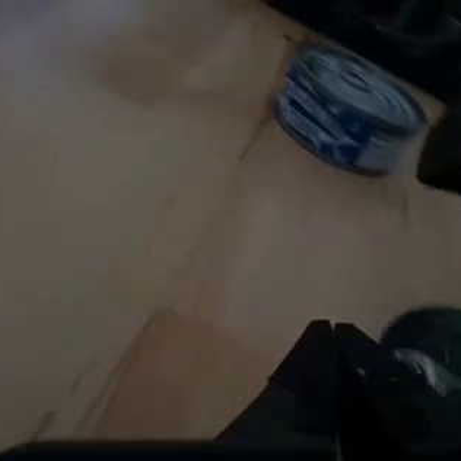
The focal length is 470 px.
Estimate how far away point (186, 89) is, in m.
0.230
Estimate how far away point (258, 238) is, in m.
0.176
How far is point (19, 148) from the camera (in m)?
0.154
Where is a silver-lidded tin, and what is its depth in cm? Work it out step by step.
Location: (347, 111)
Edge pixels: (287, 77), (406, 145)
Apparent span = sqrt((406 - 287)**2 + (145 - 77)**2) = 137 px
True span ~ 7.2 cm
Distance from the camera = focal length * true span / apparent span = 470 * 7.2 / 137 = 24.7 cm
